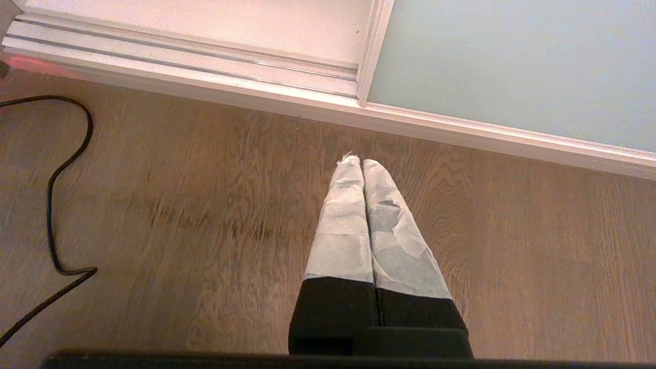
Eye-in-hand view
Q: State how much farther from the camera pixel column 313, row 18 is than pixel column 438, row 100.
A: 4.3 in farther.
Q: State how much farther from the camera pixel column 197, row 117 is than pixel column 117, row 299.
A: 4.9 in farther.
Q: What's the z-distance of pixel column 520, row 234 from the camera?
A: Roughly 28.8 in from the viewpoint.
